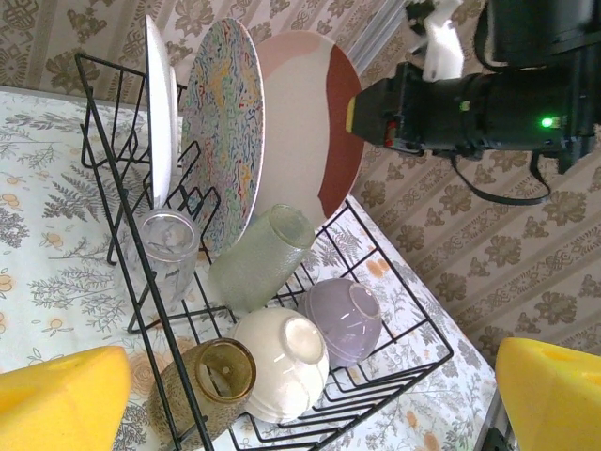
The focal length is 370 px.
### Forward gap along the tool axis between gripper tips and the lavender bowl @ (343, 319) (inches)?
10.5 inches.

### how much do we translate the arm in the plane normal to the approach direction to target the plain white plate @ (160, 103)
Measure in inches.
Left: 4.8 inches; up: 1.2 inches.

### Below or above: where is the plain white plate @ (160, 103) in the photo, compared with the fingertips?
Above.

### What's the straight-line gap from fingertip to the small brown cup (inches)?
7.8 inches.

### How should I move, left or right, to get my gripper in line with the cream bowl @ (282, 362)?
Left.

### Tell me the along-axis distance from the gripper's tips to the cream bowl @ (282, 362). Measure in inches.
6.8 inches.

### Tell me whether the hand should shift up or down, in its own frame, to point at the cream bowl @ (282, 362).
Down.

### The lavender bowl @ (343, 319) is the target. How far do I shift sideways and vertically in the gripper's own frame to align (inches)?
Right: 1.7 inches; down: 8.3 inches.

